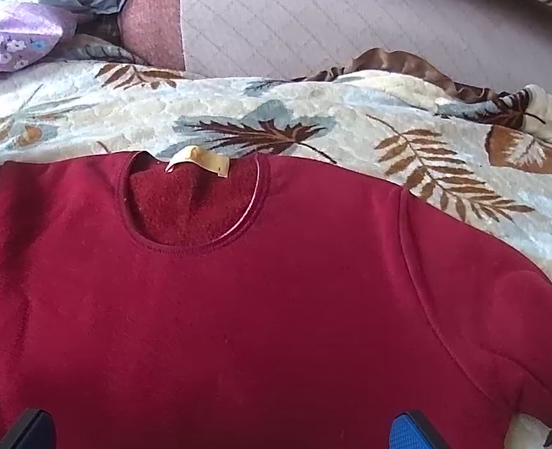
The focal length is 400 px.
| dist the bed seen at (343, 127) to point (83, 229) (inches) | 10.5 |
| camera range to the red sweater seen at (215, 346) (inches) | 7.7 |
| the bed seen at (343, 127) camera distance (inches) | 15.5 |
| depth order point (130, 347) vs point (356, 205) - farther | point (356, 205) |
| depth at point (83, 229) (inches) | 9.8 |
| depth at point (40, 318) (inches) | 7.6 |
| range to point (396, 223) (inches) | 10.5 |
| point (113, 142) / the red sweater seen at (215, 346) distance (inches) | 9.1 |
